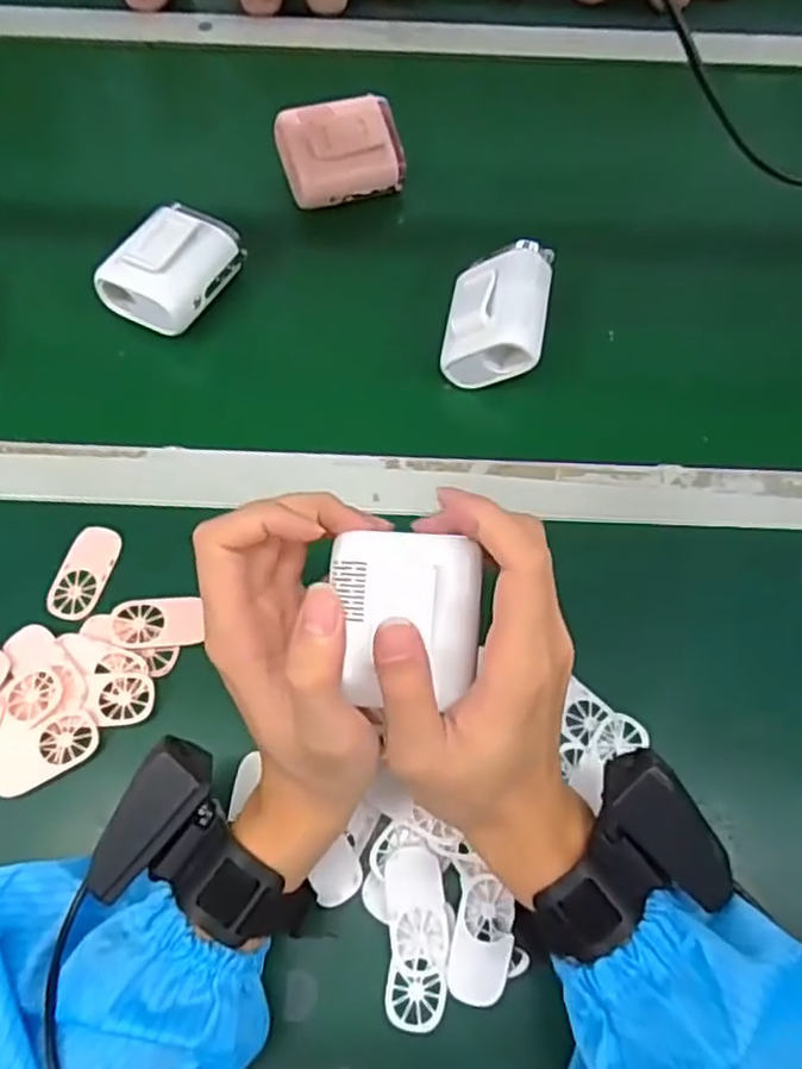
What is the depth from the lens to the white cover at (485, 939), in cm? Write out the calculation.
Edge pixels: (491, 874), (472, 1006)
True size across the view ≈ 6.5 cm
Apparent size = √((491 − 472)² + (1006 − 874)²) = 133 px
Focal length ≈ 760 px
Distance = focal length × true size ÷ apparent size = 760 × 6.5 ÷ 133 = 37.1 cm
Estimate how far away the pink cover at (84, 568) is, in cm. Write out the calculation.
Edge pixels: (106, 527), (61, 620)
True size across the view ≈ 6.1 cm
Apparent size = √((106 − 61)² + (620 − 527)²) = 103 px
Distance = focal length × true size ÷ apparent size = 760 × 6.1 ÷ 103 = 45.0 cm
